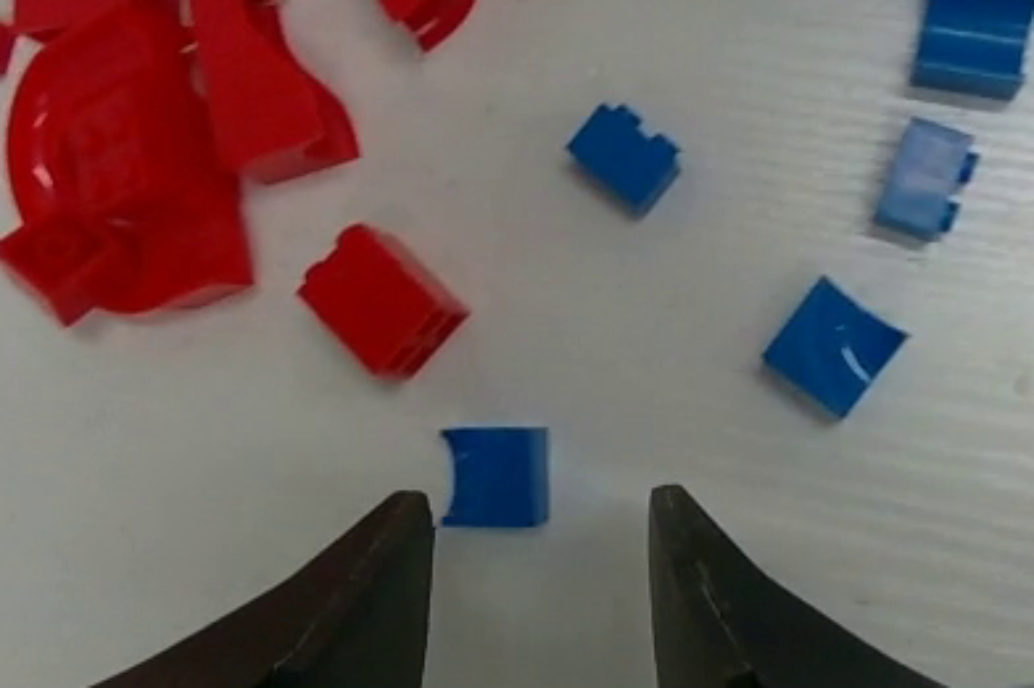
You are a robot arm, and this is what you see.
1. If the blue square lego @ (x=497, y=459) were moved halfway toward the small blue brick @ (x=837, y=344), would it then be right of the small blue brick @ (x=837, y=344) in the camera's view?
no
2. A point one quarter of the way from the small blue brick @ (x=837, y=344) toward the blue square lego @ (x=497, y=459) lies on which side of the small blue brick @ (x=837, y=344), right or left?
left
